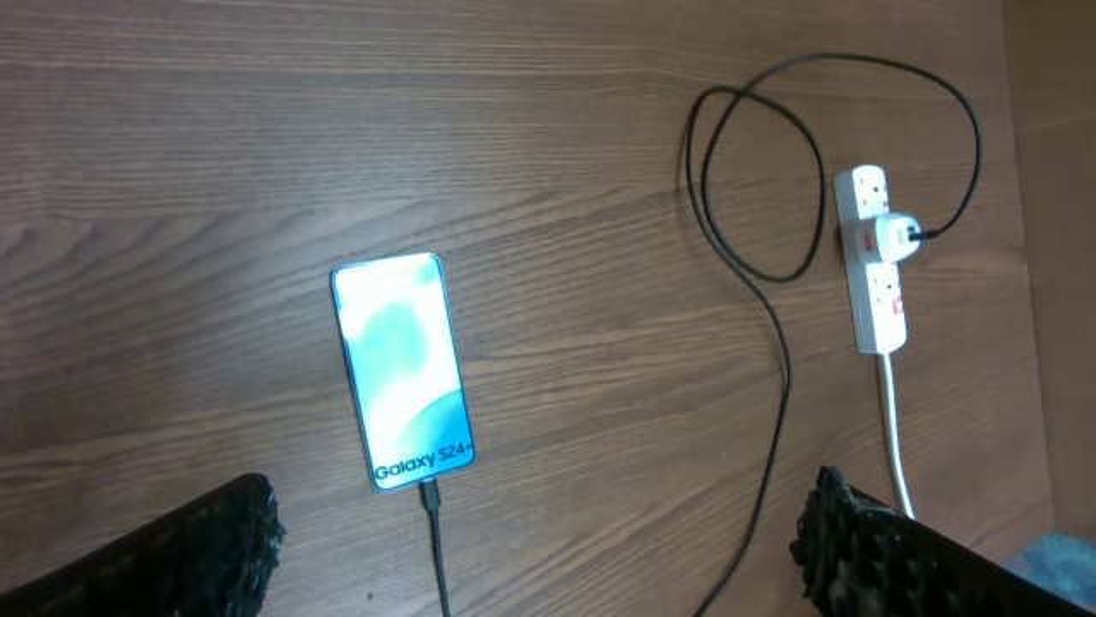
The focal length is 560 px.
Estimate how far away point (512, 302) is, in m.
0.438
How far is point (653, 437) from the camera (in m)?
0.498
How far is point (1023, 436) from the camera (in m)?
0.800
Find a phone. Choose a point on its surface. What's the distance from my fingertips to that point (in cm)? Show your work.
Where the fingertips would meet: at (544, 506), depth ≈ 9.5 cm
Phone: at (389, 290), depth ≈ 38.8 cm
Ahead = object depth − fingertip depth = 38.8 − 9.5 = 29.3 cm
Right of the fingertips ≈ -11.1 cm
Down from the fingertips ≈ -4.7 cm
Distance = √(ahead² + right² + down²) = √(29.3² + (-11.1)² + (-4.7)²) = 31.7 cm
